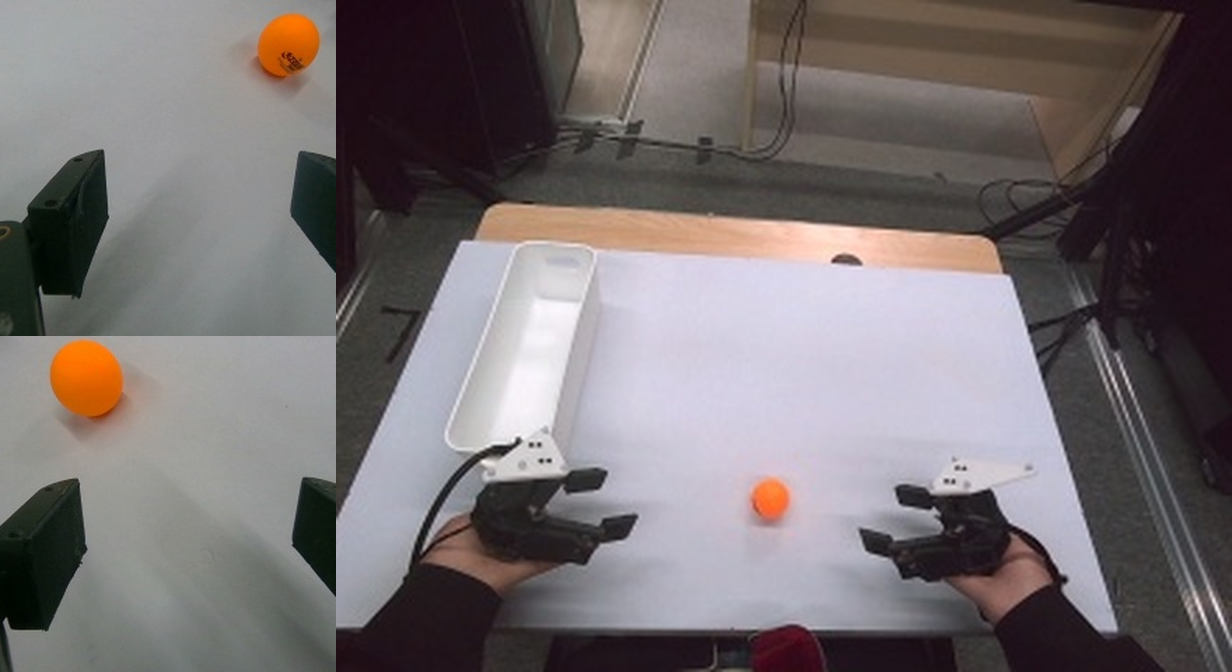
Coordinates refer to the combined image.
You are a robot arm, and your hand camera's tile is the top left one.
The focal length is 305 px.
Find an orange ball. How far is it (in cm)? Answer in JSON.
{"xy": [289, 45], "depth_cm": 19.4}
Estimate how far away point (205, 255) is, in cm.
14.4
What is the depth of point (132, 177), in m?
0.16
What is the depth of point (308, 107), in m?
0.21
